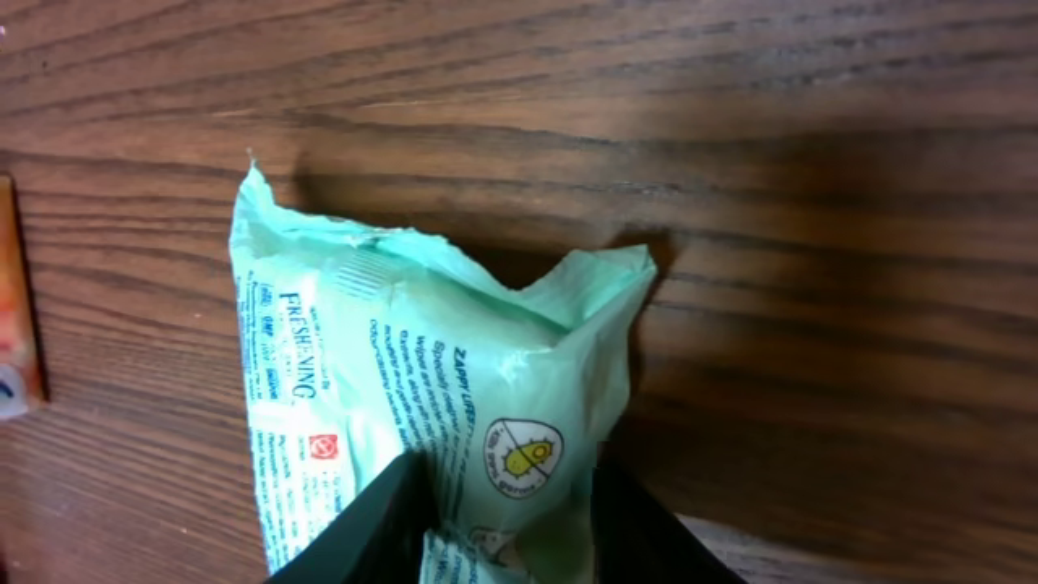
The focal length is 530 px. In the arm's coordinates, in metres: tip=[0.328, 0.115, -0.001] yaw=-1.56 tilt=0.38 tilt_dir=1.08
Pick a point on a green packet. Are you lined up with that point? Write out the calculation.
Green packet: pixel (406, 373)
Spot straight below the gripper: (513, 483)
Offset right in the picture ≈ -0.017 m
Offset up in the picture ≈ 0.021 m
Picture right, in the arm's axes = (cos(yaw), sin(yaw)) = (cos(-1.56), sin(-1.56)) = (0.011, -1.000)
Picture up, in the arm's axes = (-sin(yaw), cos(yaw)) = (1.000, 0.011)
Move = offset right × picture right + offset up × picture up = -0.017 × (0.011, -1.000) + 0.021 × (1.000, 0.011) = (0.021, 0.017) m
Target = tip + move = (0.328, 0.115) + (0.021, 0.017) = (0.349, 0.132) m
Distance to move = √(0.021² + 0.017²) = 0.027 m
Lined up (within 0.02 m)? 0.027 ≥ 0.02, so no
